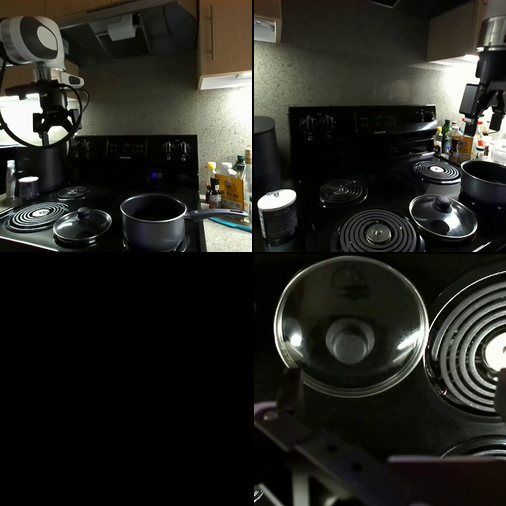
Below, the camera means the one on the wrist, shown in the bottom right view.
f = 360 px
how wide would u say the lid @ (x=352, y=303) is
=> That'd be about 7.7in.
The lid @ (x=352, y=303) is how far from the camera?
=> 17.4in, roughly.
